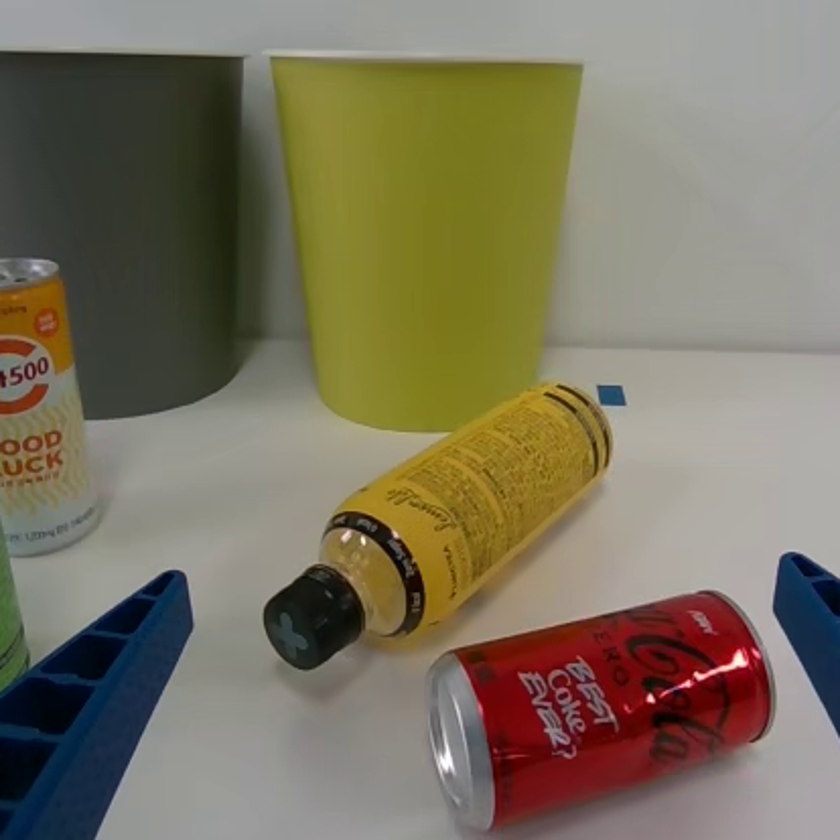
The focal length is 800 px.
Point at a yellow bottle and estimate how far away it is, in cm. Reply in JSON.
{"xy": [463, 510], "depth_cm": 32.3}
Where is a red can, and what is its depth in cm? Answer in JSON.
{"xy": [603, 707], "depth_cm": 24.0}
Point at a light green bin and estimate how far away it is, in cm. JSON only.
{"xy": [427, 240], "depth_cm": 46.4}
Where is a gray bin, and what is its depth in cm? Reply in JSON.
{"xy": [112, 232], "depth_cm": 47.7}
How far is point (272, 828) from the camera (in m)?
0.247
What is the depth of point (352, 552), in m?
0.305
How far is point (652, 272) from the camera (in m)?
0.650
